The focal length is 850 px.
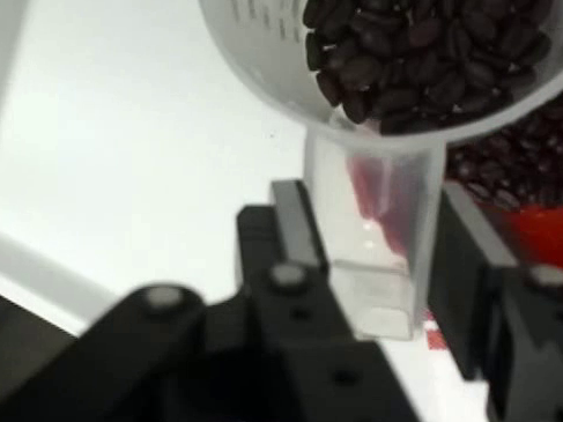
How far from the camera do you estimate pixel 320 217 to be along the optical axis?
0.168 m

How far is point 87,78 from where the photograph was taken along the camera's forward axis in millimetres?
453

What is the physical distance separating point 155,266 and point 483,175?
0.196 metres

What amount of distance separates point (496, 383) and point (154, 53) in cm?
33.0

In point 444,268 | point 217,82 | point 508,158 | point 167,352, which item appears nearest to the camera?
point 167,352

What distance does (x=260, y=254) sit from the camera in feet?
0.486

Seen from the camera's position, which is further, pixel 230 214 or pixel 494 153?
pixel 230 214

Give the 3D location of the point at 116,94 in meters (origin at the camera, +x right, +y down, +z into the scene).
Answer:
(-0.090, -0.063, 0.450)

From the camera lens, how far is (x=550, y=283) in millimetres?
133

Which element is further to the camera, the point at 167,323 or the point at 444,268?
the point at 444,268

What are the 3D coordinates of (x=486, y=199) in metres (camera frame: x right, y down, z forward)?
(0.088, -0.006, 0.379)

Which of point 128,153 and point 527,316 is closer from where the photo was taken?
point 527,316

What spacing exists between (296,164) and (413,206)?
0.879 feet

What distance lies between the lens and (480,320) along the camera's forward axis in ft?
0.471

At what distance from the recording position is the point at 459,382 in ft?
1.440

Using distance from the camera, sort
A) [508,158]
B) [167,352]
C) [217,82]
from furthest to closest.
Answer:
[217,82], [508,158], [167,352]

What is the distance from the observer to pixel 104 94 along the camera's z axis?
0.453m

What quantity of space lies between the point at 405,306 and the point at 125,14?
311 mm

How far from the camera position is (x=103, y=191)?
0.473 meters

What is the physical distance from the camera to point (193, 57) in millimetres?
428

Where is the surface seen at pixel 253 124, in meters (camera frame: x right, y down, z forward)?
(-0.014, -0.044, 0.429)

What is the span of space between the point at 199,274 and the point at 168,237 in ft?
0.087
